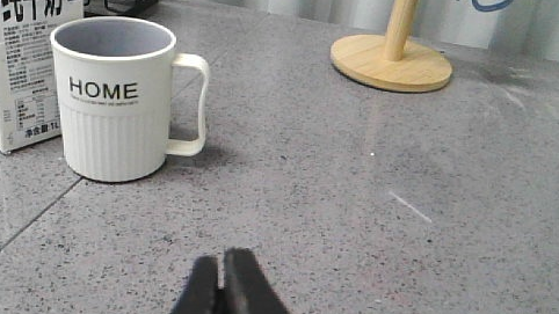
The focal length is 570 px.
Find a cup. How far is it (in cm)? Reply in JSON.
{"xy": [114, 63], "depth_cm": 35.1}
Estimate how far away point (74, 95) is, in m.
0.368
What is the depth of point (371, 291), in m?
0.328
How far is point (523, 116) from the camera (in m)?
0.540
